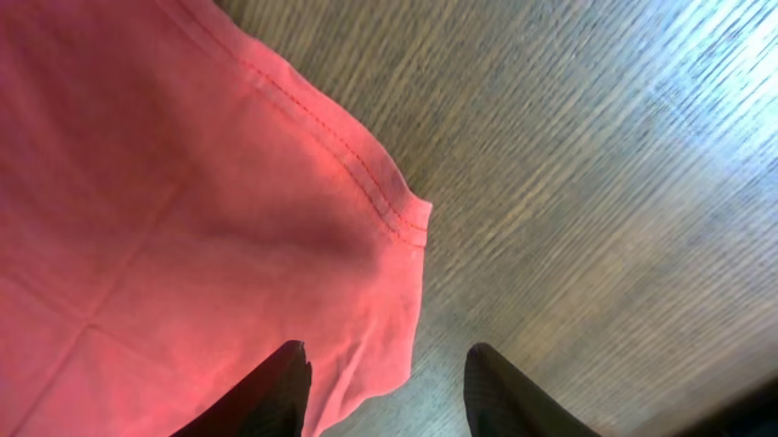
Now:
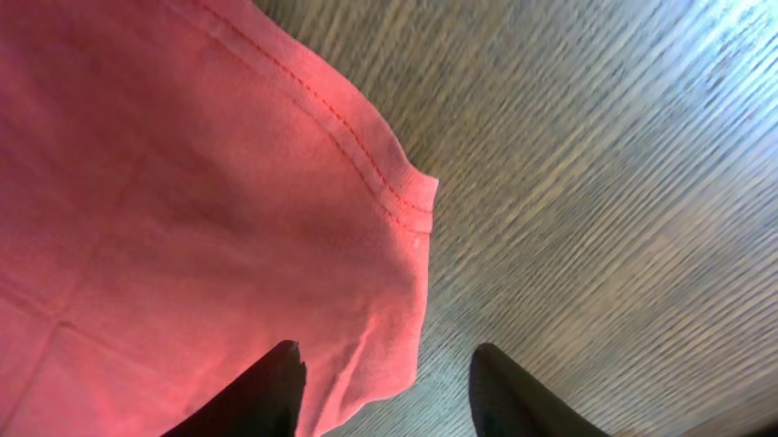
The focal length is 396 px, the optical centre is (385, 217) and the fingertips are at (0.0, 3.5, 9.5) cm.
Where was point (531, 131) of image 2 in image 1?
[506, 167]
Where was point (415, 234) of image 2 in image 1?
[412, 248]
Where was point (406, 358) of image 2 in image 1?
[402, 357]
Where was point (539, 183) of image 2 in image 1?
[512, 209]
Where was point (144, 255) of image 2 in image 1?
[175, 263]
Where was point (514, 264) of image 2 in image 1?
[494, 274]
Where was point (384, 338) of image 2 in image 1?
[383, 339]
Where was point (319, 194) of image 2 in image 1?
[333, 213]
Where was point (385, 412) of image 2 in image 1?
[382, 408]
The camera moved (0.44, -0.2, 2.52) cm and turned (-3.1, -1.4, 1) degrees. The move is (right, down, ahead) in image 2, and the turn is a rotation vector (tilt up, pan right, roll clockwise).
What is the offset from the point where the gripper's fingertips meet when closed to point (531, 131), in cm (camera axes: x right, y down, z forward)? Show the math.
Same point in image 1: (506, 167)
Lens distortion: small, but the shift is too small to rely on once the turn is undone
Estimated depth ≈ 10.4 cm
Right of the camera = (x - centre x) · depth / focal length = (531 - 385) · 10.4 / 396 = 3.8 cm
Down from the camera = (y - centre y) · depth / focal length = (131 - 217) · 10.4 / 396 = -2.3 cm
Offset = (right, down, depth) - fingertips = (3.8, -2.3, 10.4) - (0.0, 3.5, 9.5) = (3.8, -5.8, 0.9) cm
Between the fingers? no
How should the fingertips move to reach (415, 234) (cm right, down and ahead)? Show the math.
Same point in image 1: (412, 248)
Lens distortion: small
Without the rotation = (412, 248) rotated by (3.1, 1.4, -1) degrees = (422, 226)
Disparity in y = 226 - 234 = -8 px, too small to triangulate
Estimated depth ≈ 12.4 cm
Right of the camera = (x - centre x) · depth / focal length = (415 - 385) · 12.4 / 396 = 0.9 cm
Down from the camera = (y - centre y) · depth / focal length = (234 - 217) · 12.4 / 396 = 0.5 cm
Offset = (right, down, depth) - fingertips = (0.9, 0.5, 12.4) - (0.0, 3.5, 9.5) = (0.9, -3.0, 2.9) cm
Between the fingers? no
